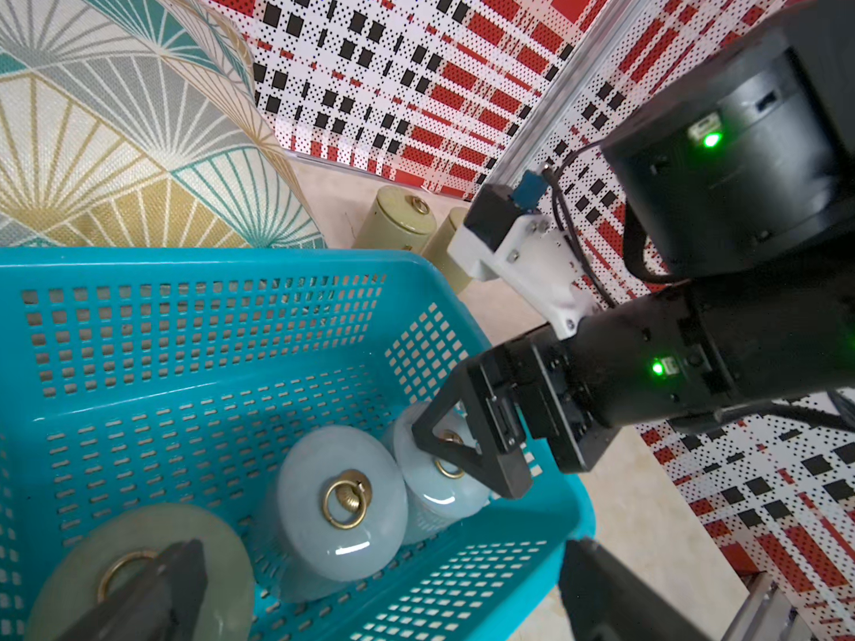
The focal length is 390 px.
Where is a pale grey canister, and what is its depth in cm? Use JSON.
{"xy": [330, 520], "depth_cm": 20.0}
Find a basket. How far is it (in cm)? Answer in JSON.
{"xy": [49, 390], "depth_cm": 24.1}
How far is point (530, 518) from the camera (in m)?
0.300
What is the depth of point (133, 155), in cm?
22.6
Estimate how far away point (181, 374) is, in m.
0.293
